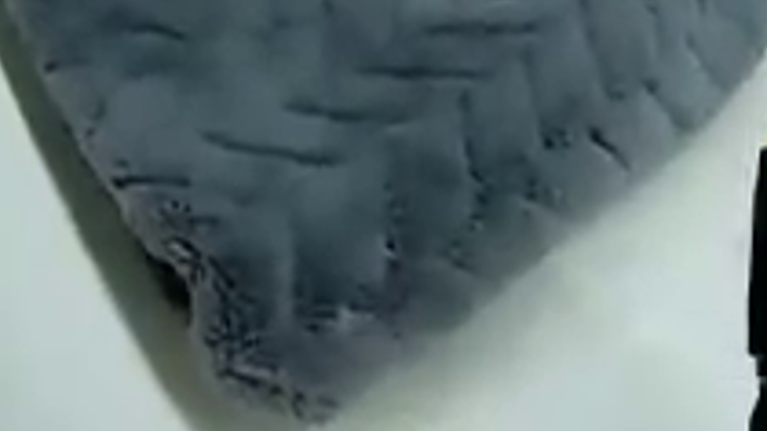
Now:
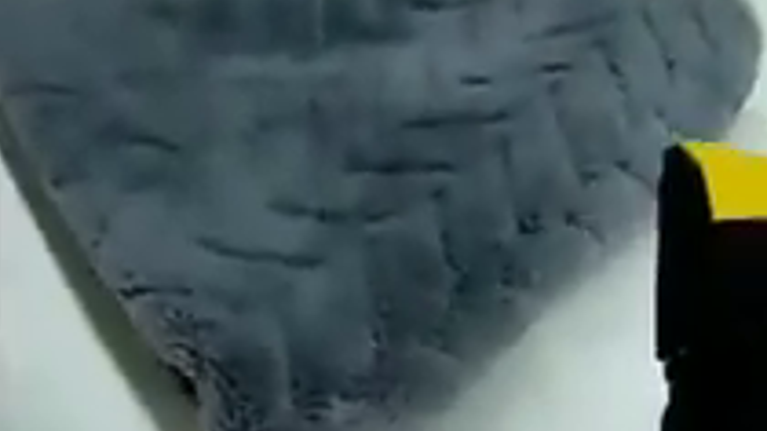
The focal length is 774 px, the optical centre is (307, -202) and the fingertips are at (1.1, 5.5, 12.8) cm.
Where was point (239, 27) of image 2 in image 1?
out of view
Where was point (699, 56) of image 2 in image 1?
out of view
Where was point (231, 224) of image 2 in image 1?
[239, 118]
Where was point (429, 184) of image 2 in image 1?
[451, 90]
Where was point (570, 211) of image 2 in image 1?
[595, 129]
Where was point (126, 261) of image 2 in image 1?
[120, 149]
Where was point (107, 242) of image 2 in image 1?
[102, 129]
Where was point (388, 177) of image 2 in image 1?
[408, 81]
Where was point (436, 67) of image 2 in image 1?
out of view
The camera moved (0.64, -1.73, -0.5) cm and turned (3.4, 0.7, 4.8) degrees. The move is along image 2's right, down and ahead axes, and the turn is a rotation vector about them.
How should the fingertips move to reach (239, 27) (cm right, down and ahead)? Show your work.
Same point in image 1: out of view, so can't triangulate
Depth ≈ 22.4 cm
Right of the camera ≈ -2.0 cm
Down from the camera ≈ 6.9 cm
From the fingertips = (right, down, depth) − fingertips = (-2.0, 6.9, 22.4) − (1.1, 5.5, 12.8) = (-3.1, 1.4, 9.6) cm
Between the fingers? no
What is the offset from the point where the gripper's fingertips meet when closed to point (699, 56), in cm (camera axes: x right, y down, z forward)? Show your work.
Same point in image 1: out of view, so can't triangulate
Depth ≈ 17.0 cm
Right of the camera ≈ 9.9 cm
Down from the camera ≈ 6.5 cm
From the fingertips = (right, down, depth) − fingertips = (9.9, 6.5, 17.0) − (1.1, 5.5, 12.8) = (8.8, 1.0, 4.2) cm
Between the fingers? no
